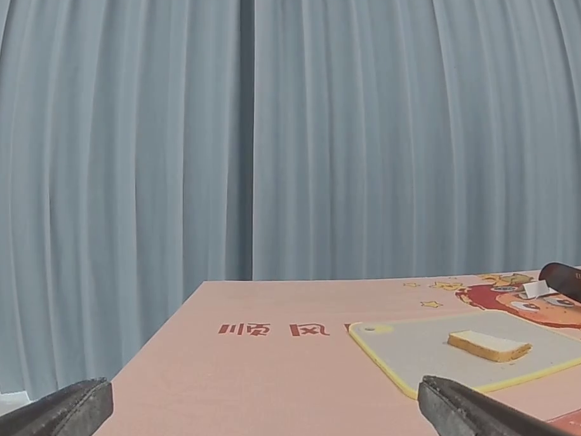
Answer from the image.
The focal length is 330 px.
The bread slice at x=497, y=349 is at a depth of 27.7 cm.
